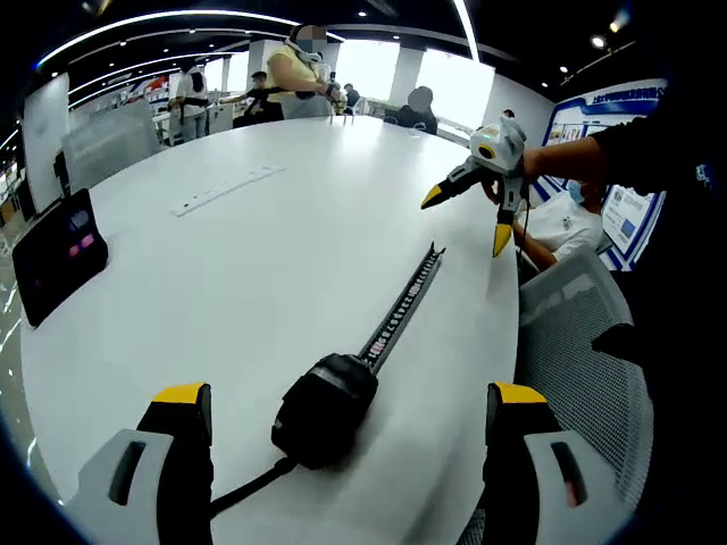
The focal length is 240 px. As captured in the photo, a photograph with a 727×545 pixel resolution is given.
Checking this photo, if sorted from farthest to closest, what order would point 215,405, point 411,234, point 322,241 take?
point 411,234, point 322,241, point 215,405

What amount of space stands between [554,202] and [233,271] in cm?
138.5

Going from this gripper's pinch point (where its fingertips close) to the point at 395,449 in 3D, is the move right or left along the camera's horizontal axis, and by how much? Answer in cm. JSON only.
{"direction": "right", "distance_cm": 3.2}

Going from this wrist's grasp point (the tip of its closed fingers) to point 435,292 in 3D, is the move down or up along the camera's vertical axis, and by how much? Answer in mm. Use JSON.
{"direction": "up", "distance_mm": 36}

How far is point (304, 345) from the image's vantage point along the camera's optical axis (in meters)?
0.24

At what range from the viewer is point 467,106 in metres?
3.87

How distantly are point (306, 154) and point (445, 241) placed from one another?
519 mm

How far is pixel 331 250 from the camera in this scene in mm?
354

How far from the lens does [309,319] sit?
26.2 cm

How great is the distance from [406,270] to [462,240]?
0.19 meters

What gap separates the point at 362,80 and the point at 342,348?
6.28 metres

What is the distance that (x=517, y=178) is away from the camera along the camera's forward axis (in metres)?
0.28

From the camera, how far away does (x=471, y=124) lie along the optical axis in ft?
13.37

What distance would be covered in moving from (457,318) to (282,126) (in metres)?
1.20

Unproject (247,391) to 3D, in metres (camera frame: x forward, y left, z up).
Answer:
(0.190, 0.103, -0.108)

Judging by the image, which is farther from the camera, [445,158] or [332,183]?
[445,158]

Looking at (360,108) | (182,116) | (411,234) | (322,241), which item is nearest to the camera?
(322,241)

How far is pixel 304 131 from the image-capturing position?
3.161ft

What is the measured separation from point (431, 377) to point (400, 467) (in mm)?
103

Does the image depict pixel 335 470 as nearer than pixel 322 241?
Yes

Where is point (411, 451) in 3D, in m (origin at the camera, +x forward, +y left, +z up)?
(0.176, -0.051, -0.162)

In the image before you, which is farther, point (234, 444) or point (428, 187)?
point (428, 187)

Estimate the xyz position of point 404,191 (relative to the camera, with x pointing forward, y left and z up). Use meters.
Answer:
(0.578, -0.121, 0.216)

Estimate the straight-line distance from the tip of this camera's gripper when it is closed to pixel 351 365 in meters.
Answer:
0.03

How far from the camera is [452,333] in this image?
0.918 ft

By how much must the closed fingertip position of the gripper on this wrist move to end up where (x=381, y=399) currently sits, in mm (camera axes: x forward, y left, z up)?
(96, -20, -61)

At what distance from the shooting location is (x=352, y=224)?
1.370 ft
